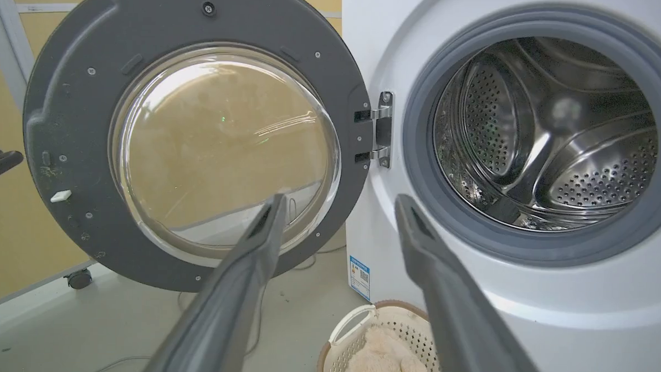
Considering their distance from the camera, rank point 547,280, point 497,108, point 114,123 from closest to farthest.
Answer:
point 114,123
point 547,280
point 497,108

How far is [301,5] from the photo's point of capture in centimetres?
34.9

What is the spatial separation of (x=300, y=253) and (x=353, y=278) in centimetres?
29.0

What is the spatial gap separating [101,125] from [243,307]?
35.4cm

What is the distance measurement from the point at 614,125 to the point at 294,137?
654 millimetres

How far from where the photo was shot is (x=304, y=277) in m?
0.85

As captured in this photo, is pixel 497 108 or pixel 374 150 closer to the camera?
pixel 374 150

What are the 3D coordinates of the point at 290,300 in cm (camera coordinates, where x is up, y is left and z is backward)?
(-32.3, 11.4, -76.9)

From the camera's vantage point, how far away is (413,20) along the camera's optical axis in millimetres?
396

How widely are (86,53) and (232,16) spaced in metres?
0.16

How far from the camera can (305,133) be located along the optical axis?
1.308ft

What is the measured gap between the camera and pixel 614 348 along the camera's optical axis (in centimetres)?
31.0

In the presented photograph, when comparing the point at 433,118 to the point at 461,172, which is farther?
the point at 461,172

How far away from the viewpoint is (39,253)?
0.73 meters

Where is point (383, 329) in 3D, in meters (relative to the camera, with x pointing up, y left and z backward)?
(-0.278, -0.102, -0.520)

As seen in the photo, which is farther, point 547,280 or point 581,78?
point 581,78

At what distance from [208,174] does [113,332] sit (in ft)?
2.06

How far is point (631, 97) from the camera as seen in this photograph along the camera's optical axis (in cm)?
49.2

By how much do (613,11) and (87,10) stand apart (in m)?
0.52

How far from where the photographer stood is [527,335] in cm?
39.3

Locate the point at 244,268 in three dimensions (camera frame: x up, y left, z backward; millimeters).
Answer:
(-23, 24, -77)

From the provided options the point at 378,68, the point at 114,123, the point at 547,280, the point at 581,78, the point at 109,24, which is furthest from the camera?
the point at 581,78

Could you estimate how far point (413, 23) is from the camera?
0.40 meters
